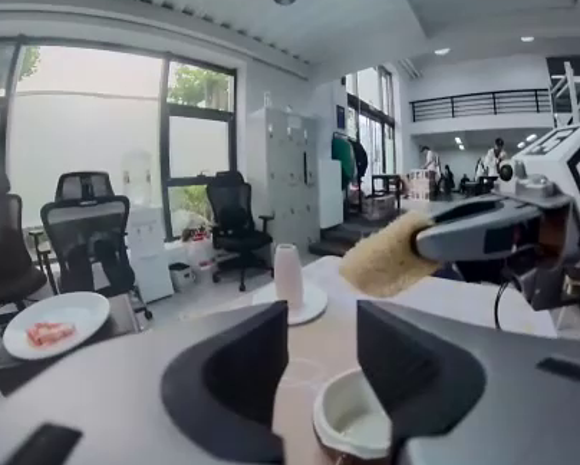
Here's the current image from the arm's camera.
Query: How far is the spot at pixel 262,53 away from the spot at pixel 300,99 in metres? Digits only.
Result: 0.91
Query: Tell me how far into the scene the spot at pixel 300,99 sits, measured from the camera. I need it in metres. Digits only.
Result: 2.93
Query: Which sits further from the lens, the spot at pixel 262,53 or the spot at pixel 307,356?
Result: spot at pixel 262,53
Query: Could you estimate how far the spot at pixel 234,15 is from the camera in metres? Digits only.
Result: 1.67
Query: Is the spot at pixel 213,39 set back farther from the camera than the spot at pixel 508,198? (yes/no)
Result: Yes
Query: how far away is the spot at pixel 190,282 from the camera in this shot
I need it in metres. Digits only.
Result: 2.16
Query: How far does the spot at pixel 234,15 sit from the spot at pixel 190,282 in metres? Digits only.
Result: 2.90
